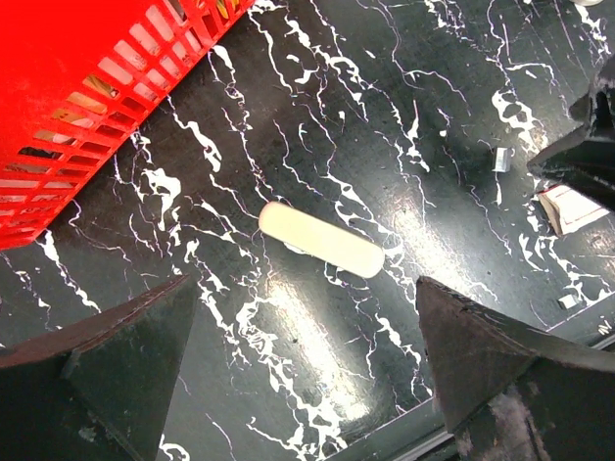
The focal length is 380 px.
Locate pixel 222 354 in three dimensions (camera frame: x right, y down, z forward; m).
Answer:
(-0.078, 0.114, 0.348)

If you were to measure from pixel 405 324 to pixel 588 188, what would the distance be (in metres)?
0.176

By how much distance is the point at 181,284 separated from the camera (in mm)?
135

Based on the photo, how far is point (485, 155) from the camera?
13.16 inches

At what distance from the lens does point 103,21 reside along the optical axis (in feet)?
0.712

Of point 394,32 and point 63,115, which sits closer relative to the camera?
point 63,115

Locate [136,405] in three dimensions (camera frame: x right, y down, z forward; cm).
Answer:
(-4.5, 4.6, 10.0)

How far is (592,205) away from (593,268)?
57mm

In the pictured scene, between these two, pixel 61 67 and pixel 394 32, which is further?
pixel 394 32

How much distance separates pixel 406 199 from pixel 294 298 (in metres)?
0.134

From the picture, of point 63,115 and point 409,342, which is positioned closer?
point 63,115

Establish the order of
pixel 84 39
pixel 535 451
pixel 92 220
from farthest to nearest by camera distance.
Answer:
pixel 92 220, pixel 84 39, pixel 535 451

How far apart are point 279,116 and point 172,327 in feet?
0.847

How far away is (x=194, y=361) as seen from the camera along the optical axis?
0.350 meters

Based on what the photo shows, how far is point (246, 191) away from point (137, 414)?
26.1 centimetres

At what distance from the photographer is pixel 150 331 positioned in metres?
0.108

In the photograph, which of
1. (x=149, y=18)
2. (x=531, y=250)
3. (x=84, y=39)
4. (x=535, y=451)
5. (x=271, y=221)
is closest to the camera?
(x=535, y=451)

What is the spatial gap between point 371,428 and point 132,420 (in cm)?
29.3

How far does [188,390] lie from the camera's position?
1.149 feet

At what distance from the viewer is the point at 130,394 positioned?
9.6cm

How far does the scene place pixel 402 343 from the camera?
0.339 metres

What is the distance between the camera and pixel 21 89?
0.685 ft

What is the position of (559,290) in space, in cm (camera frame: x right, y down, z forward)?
(22.1, 5.2, 33.0)
